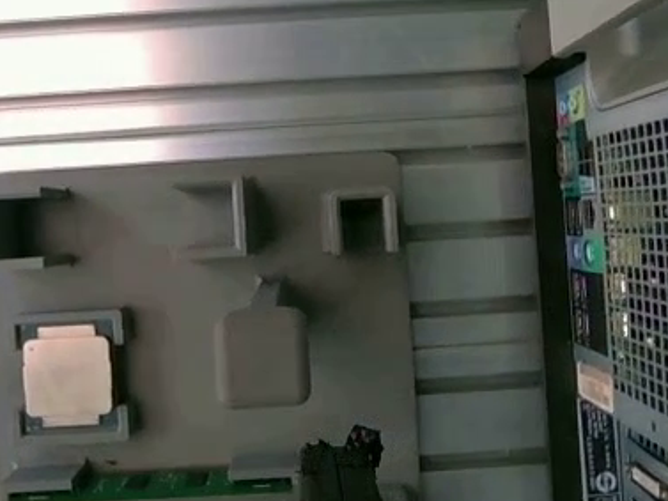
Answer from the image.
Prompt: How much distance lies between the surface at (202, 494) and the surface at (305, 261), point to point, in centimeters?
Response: It comes to 12.2 cm.

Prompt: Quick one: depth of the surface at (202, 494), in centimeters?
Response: Maybe 33.7 cm.

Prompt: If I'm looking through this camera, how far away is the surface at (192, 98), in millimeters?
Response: 359 mm, roughly.

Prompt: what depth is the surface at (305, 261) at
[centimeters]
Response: Roughly 36.1 cm from the viewpoint.

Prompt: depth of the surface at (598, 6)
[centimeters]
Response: 26.4 cm, roughly.

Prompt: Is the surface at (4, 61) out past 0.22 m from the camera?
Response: Yep.

